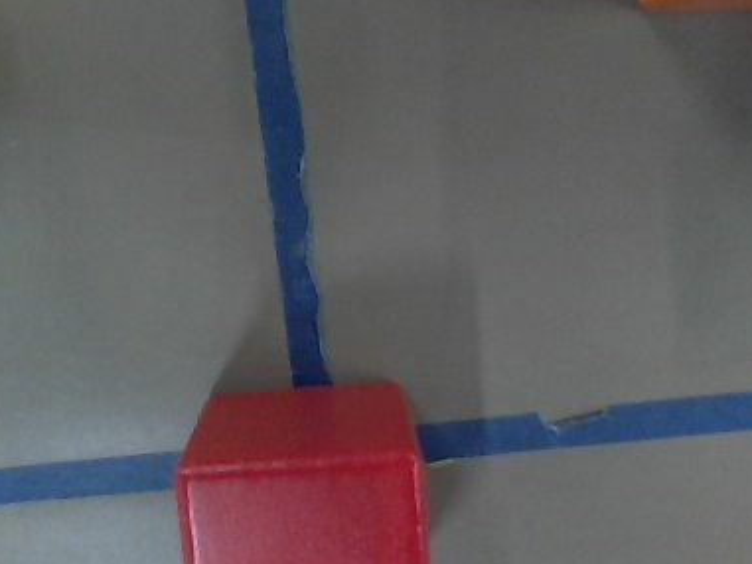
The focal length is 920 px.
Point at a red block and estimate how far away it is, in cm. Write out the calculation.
Pixel: (300, 484)
Edge pixels: (181, 542), (428, 527)
Span in pixels = √((428 - 181)² + (542 - 527)²) = 247 px
Actual span ≈ 4.9 cm
Depth = focal length × actual span / span in pixels = 920 × 4.9 / 247 = 18.3 cm
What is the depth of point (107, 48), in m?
0.213
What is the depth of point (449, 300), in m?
0.220
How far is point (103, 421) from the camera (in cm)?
23.2
